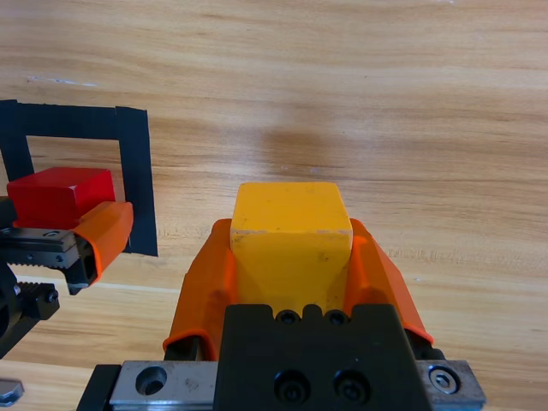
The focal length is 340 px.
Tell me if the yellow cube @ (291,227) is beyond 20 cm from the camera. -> No.
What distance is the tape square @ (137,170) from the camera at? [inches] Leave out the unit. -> 8.6
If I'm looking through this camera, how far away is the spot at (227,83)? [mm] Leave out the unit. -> 195
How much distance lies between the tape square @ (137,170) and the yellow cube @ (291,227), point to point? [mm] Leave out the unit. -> 146
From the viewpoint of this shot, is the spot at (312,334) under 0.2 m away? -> Yes.
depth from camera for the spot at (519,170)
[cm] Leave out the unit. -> 20.4
